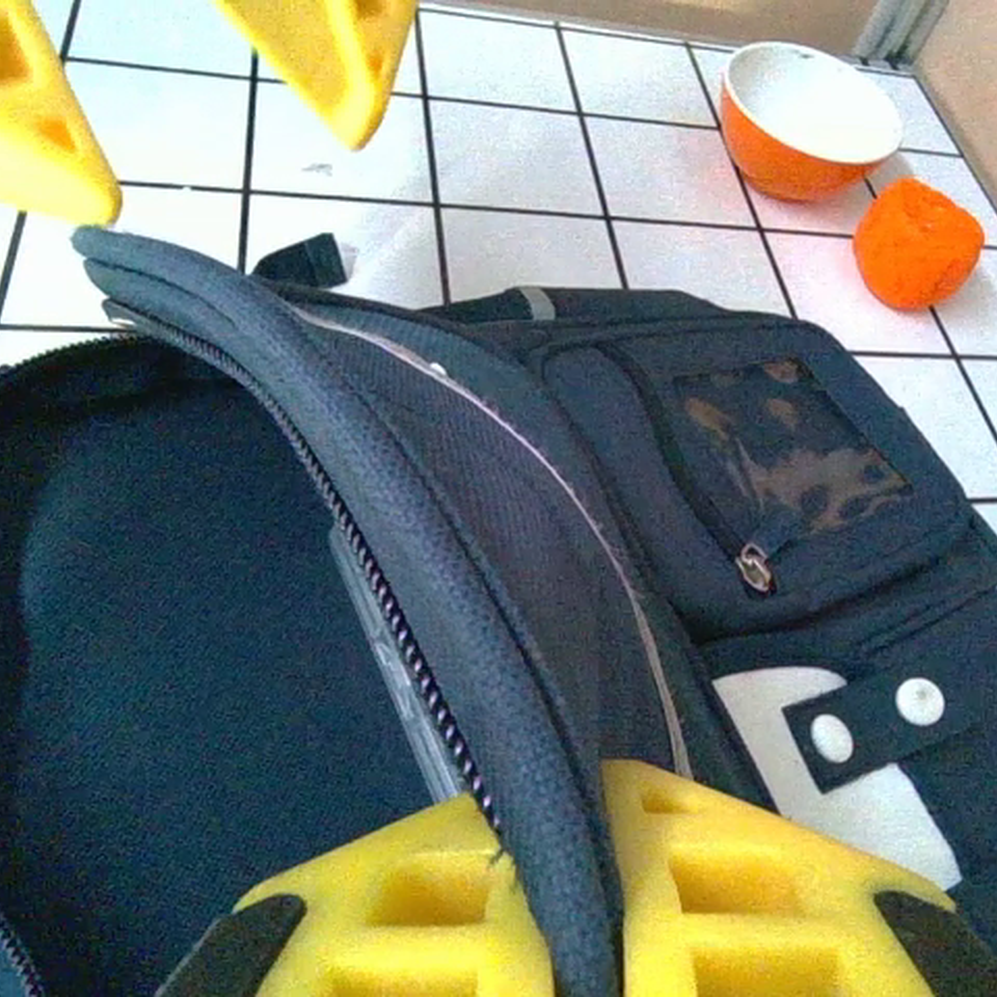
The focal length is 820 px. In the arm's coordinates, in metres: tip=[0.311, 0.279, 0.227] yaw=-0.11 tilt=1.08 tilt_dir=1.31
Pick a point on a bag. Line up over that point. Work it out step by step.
Bag: at (746, 607)
Where the gripper would land: (405, 972)
Error right in the image ≈ 0.089 m
Error up in the image ≈ 0.095 m
Image right, in the arm's axes = (cos(yaw), sin(yaw)) = (cos(-0.11), sin(-0.11)) = (0.994, -0.110)
Image up, in the arm's axes = (-sin(yaw), cos(yaw)) = (0.110, 0.994)
Move = error right * image right + error up * image up = 0.089 * (0.994, -0.110) + 0.095 * (0.110, 0.994) = (0.099, 0.085) m
New position = tip + move = (0.311, 0.279) + (0.099, 0.085) = (0.410, 0.364) m
Length of the move = sqrt(0.099^2 + 0.085^2) = 0.130 m
Already lined up (within 0.02 m)? 0.130 >= 0.02, so no
